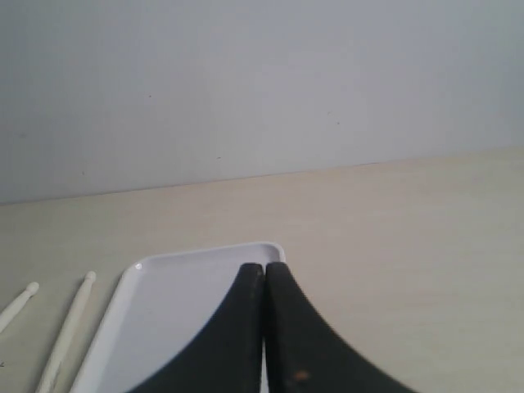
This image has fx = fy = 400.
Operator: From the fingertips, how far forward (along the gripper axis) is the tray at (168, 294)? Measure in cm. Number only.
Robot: 27.5
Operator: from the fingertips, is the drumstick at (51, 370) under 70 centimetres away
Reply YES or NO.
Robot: YES
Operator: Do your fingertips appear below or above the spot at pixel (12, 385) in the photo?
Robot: above
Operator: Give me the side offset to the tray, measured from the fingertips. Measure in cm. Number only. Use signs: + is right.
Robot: -10.1
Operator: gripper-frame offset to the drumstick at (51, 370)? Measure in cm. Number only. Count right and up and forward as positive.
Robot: [-18.9, -21.8, 18.8]
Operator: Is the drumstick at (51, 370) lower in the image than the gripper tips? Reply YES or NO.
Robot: YES
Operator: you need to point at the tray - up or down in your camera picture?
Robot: down
